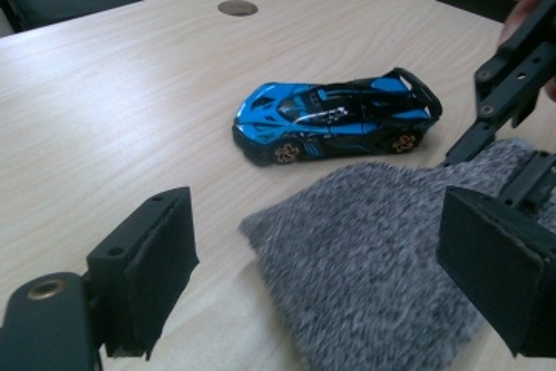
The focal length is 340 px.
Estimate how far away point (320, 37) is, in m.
0.375
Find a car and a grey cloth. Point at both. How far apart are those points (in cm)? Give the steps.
Car: pixel (365, 116), depth ≈ 23.7 cm
Grey cloth: pixel (377, 311), depth ≈ 13.7 cm
Offset in the image plane ≈ 10.2 cm
Depth offset = 23.7 − 13.7 = 10.0 cm
Straight-line distance = √(offset in the image plane² + depth offset²) = √(10.2² + 10.0²) = 14.3 cm
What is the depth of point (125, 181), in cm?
21.6
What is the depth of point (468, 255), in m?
0.072
